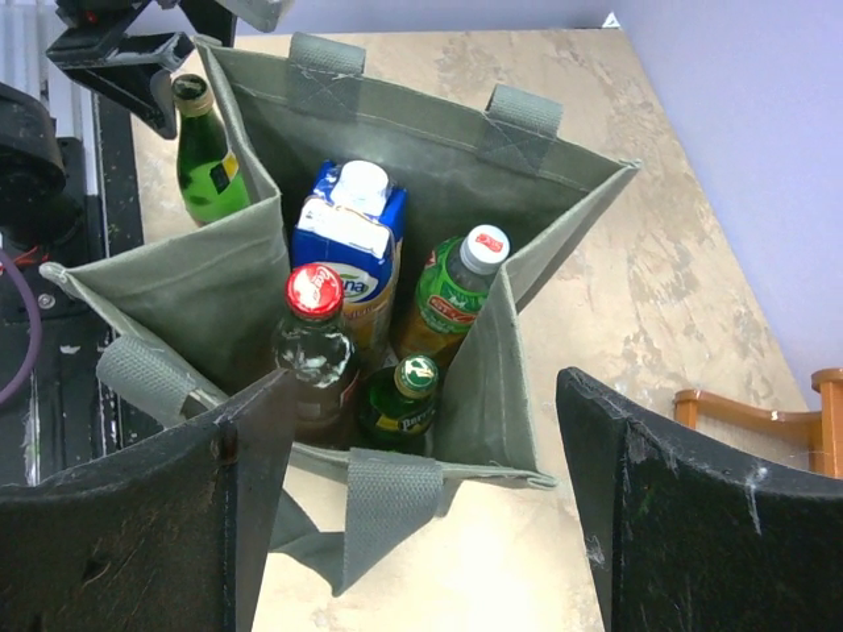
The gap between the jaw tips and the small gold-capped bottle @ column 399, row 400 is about 0.222 meters.
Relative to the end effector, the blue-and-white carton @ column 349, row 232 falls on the left.
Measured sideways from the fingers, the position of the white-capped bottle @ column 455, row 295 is 0.019 meters right.
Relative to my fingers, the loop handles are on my right.
